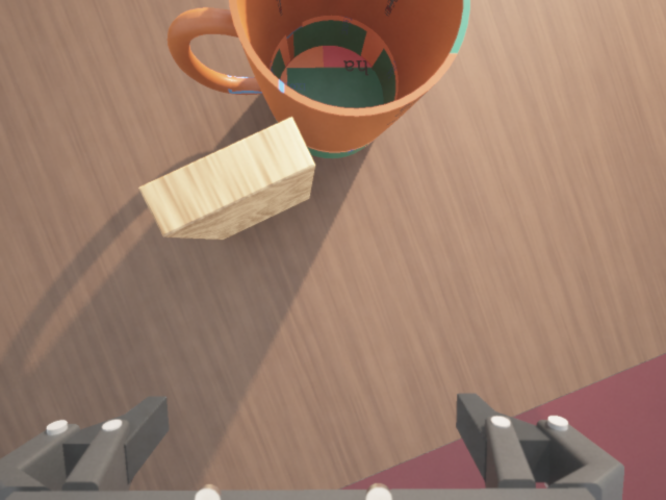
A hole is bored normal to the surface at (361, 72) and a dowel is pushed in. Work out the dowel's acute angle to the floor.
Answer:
About 90°.
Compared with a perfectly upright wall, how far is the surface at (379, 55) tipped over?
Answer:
About 5°.
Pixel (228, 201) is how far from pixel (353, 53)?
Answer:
About 174 mm.
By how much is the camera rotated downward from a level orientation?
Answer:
About 85°.
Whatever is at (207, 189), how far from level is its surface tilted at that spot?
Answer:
About 0°.
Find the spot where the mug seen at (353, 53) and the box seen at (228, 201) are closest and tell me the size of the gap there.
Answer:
About 6 mm.
